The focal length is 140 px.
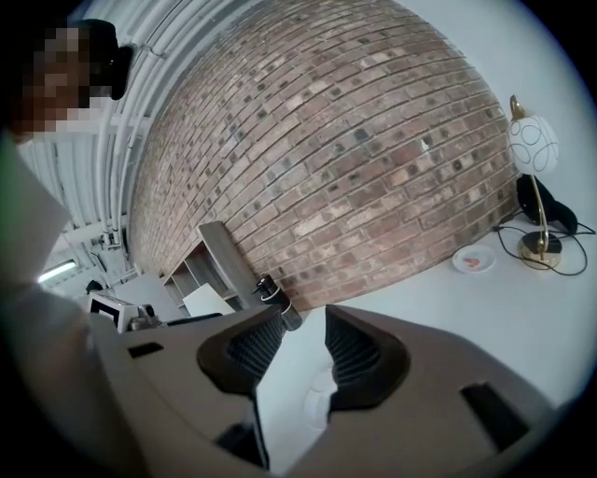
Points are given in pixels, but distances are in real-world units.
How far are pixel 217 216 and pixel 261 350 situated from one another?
0.699 meters

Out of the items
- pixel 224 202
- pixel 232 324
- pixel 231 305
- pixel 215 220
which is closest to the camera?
pixel 232 324

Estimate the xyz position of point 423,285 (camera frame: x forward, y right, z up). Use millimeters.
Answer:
(367, 400, -162)

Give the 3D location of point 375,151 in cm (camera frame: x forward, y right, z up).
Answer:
(37.4, 22.7, 26.3)

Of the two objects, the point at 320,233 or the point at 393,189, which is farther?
the point at 320,233

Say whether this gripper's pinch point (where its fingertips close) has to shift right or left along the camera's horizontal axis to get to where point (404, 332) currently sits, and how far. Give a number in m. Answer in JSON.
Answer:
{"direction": "right", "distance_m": 0.055}

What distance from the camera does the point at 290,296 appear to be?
0.627 metres

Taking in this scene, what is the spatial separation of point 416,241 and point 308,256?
0.394 m

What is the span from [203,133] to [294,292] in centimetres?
89.8

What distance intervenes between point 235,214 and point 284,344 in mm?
580

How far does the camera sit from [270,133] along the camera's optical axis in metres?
0.449

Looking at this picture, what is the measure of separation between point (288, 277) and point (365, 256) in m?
0.327

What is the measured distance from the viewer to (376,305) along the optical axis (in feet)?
1.395

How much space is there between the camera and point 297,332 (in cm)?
50.5

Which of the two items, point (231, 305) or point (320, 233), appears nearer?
point (320, 233)

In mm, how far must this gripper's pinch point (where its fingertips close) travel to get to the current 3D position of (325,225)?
403

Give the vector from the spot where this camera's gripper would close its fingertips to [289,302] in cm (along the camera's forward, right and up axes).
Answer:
(43.2, -4.5, -21.7)

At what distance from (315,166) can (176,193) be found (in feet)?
2.886

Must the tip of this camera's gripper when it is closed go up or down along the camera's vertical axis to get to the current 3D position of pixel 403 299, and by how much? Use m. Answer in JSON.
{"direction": "down", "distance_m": 0.151}

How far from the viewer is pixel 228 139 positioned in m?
0.504

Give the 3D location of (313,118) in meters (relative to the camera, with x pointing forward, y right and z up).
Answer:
(0.395, 0.038, 0.397)

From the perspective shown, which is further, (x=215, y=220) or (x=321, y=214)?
(x=215, y=220)

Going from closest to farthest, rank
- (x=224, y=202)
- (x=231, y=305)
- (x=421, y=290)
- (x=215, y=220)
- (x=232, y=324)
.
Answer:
(x=232, y=324), (x=421, y=290), (x=224, y=202), (x=215, y=220), (x=231, y=305)

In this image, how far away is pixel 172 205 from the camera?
74.9cm

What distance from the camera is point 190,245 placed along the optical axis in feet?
2.554

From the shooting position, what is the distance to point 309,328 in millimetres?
500

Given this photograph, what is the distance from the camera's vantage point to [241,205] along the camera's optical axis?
0.571 metres
